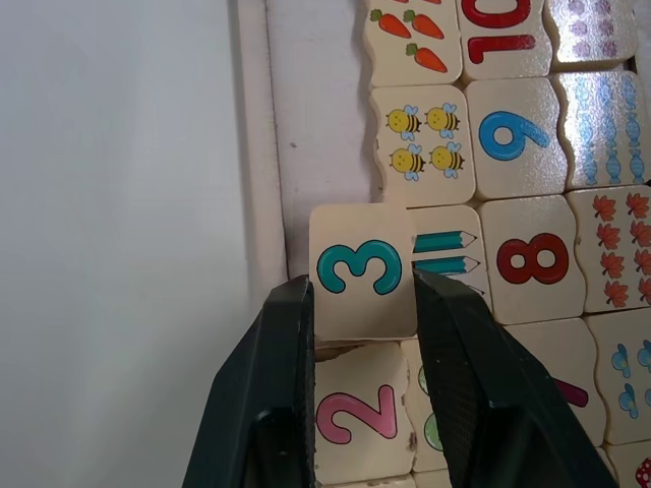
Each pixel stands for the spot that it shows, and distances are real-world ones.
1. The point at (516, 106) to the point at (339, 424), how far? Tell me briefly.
Straight line: 10.4 cm.
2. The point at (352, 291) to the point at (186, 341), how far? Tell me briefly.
Straight line: 5.0 cm.
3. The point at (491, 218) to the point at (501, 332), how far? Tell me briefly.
Straight line: 5.2 cm.
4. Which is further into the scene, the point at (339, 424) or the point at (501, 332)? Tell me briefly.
The point at (339, 424).
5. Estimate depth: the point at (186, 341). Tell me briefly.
Roughly 11.2 cm.
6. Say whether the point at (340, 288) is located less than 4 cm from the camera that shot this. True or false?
false
